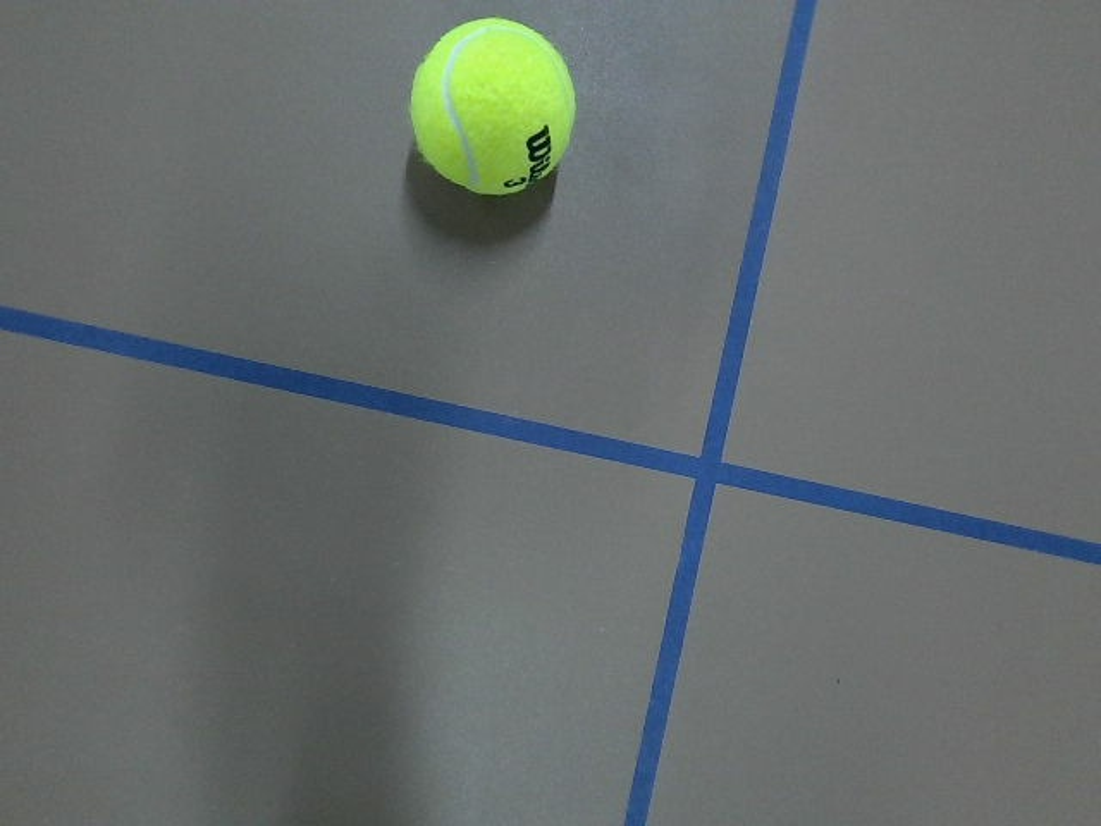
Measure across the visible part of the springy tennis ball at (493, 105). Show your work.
Actual span ≈ 6.5 cm
Edge pixels: (412, 105), (573, 105)
Span in pixels = 573 − 412 = 161 px
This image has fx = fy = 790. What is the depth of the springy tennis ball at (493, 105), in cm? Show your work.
Depth = focal length × actual span ÷ span in pixels = 790 × 6.5 ÷ 161 = 31.9 cm
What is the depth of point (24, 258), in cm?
34.7
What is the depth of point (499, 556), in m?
0.362
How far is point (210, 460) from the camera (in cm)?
35.1
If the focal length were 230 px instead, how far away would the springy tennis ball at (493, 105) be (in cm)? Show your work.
Depth = focal length × actual span ÷ span in pixels = 230 × 6.5 ÷ 161 = 9.3 cm
